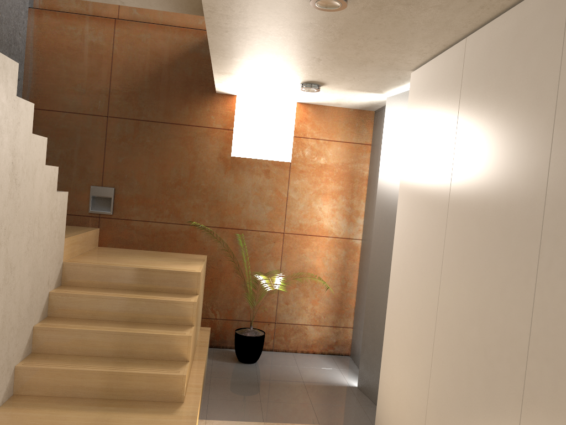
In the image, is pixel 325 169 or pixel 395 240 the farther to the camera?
pixel 325 169

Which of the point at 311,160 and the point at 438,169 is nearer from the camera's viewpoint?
the point at 438,169

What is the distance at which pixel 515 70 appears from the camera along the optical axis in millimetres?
2080

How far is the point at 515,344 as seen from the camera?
6.27 feet

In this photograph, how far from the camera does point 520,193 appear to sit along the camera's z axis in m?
1.97

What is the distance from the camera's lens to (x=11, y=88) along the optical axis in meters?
2.66

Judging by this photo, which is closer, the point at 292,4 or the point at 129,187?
the point at 292,4

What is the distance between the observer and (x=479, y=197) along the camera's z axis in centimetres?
229

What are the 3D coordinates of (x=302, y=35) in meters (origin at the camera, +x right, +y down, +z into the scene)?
(0.11, -1.02, 2.83)

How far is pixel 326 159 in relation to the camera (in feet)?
16.2

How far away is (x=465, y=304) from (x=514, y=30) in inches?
49.0

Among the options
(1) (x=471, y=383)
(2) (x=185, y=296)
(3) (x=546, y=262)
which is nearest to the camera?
(3) (x=546, y=262)

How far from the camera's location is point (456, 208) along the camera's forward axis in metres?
2.51

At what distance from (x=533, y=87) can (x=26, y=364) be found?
3.19m

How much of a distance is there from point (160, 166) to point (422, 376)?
124 inches

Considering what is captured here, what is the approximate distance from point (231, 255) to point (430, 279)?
2.53 metres

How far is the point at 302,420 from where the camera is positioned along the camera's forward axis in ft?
11.6

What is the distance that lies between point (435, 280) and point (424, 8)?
4.57 ft

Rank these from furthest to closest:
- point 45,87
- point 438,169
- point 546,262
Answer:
point 45,87 → point 438,169 → point 546,262

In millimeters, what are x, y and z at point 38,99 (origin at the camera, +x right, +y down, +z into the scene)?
(-2313, -1064, 4636)

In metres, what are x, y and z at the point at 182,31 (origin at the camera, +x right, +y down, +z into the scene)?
(-0.98, -1.75, 4.74)

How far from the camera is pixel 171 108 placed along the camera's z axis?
15.6 ft

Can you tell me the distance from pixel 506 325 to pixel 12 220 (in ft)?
8.63
